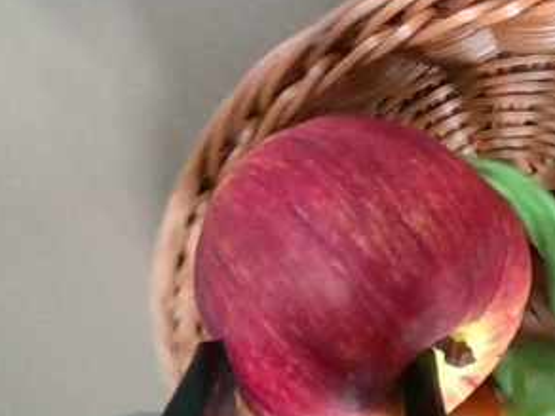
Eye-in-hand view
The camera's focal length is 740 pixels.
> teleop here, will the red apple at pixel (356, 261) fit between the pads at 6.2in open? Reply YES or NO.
YES
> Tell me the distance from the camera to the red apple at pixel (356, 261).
5.4in
